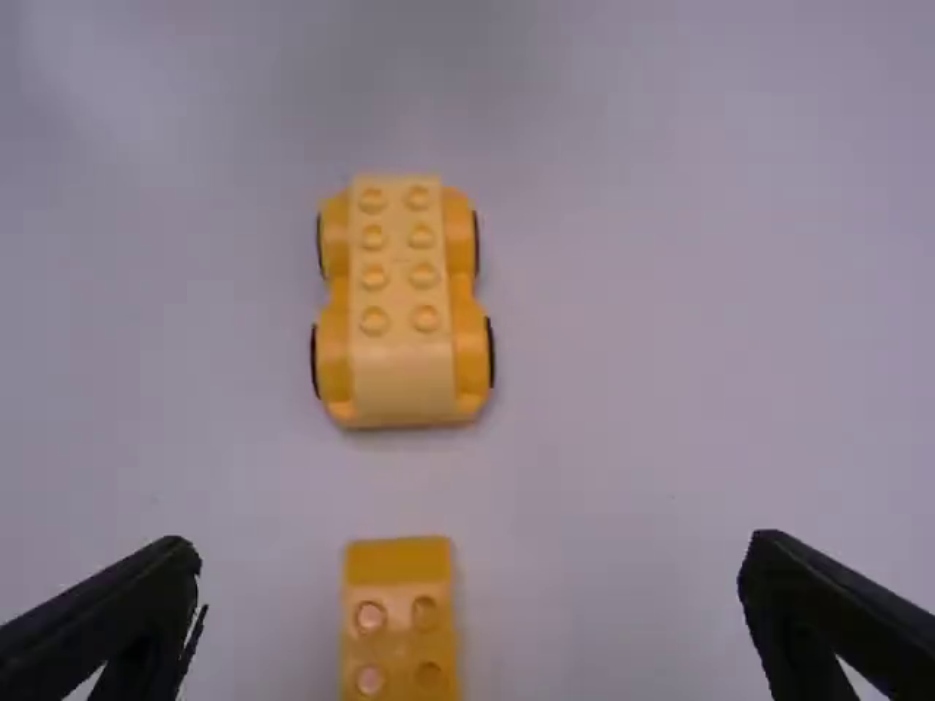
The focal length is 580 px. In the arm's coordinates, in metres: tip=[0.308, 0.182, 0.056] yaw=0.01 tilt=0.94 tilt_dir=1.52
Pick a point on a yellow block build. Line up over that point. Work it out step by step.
Yellow block build: at (401, 335)
Spot straight below the gripper: (453, 604)
Offset right in the image: about -0.018 m
Offset up in the image: about 0.077 m
Image right, in the arm's axes = (cos(yaw), sin(yaw)) = (cos(0.01), sin(0.01)) = (1.000, 0.010)
Image up, in the arm's axes = (-sin(yaw), cos(yaw)) = (-0.010, 1.000)
Move = offset right * image right + offset up * image up = -0.018 * (1.000, 0.010) + 0.077 * (-0.010, 1.000) = (-0.019, 0.077) m
Goal = tip + move = (0.308, 0.182) + (-0.019, 0.077) = (0.289, 0.259) m
Distance to move = sqrt((-0.019)^2 + 0.077^2) = 0.079 m
Lined up to begin with (within 0.02 m)? 0.079 >= 0.02, so no
